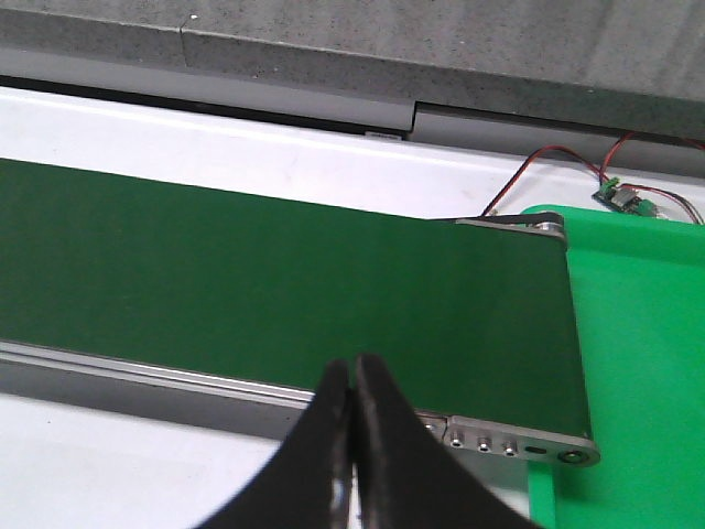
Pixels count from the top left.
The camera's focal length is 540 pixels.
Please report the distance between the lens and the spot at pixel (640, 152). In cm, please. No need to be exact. Roughly 55 cm
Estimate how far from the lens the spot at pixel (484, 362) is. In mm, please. Roughly 316 mm
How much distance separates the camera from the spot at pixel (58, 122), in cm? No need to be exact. Roughly 56 cm
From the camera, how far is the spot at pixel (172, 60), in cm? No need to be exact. Roughly 53 cm
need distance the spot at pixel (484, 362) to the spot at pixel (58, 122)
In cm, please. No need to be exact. Roughly 49 cm
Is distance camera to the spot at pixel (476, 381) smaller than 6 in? No
